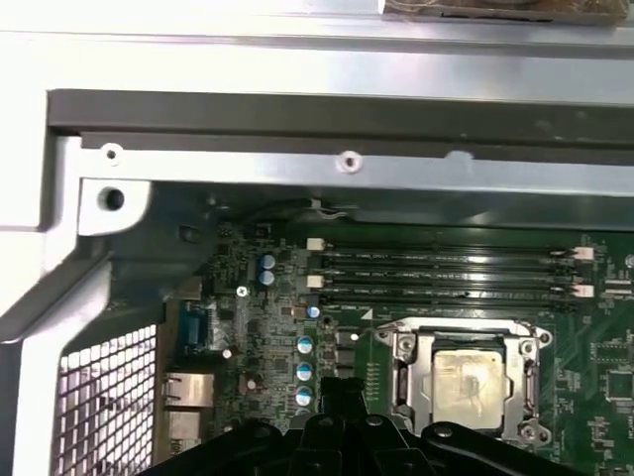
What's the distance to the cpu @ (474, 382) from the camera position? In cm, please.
approximately 21.7 cm
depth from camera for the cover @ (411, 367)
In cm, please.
approximately 22.0 cm
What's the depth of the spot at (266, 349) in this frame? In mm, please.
approximately 226 mm
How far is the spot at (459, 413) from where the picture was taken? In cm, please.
approximately 21.7 cm
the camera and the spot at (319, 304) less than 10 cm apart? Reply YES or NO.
NO
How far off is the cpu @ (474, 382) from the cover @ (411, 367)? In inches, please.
approximately 1.4 in
